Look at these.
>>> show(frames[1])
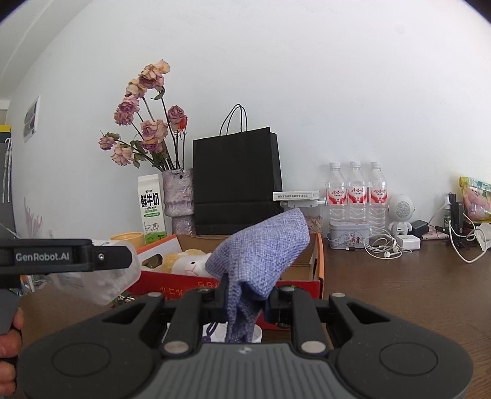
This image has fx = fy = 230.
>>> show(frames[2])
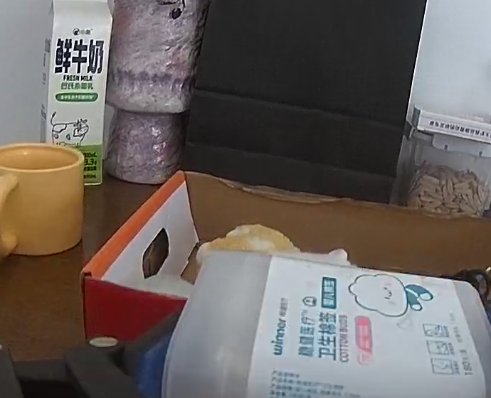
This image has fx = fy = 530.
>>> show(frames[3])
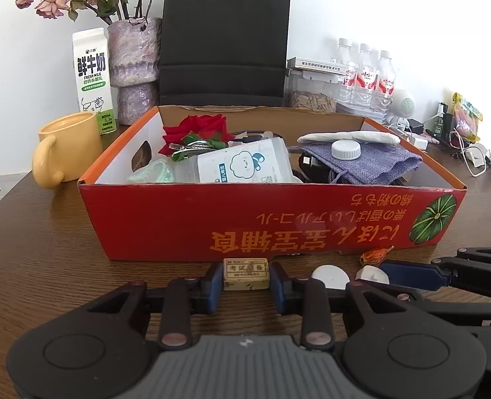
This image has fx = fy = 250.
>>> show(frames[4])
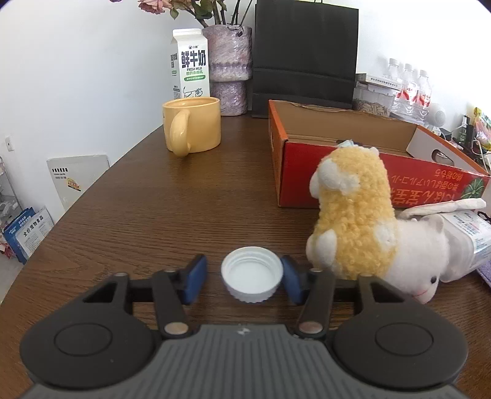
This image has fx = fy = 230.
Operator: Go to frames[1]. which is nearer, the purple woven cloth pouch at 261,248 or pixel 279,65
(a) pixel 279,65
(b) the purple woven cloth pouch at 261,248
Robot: b
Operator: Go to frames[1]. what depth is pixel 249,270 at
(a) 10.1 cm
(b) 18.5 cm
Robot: a
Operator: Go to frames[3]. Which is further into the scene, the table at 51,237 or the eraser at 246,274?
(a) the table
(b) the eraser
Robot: a
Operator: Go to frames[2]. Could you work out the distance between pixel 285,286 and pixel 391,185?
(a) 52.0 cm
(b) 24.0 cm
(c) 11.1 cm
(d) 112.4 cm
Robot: a
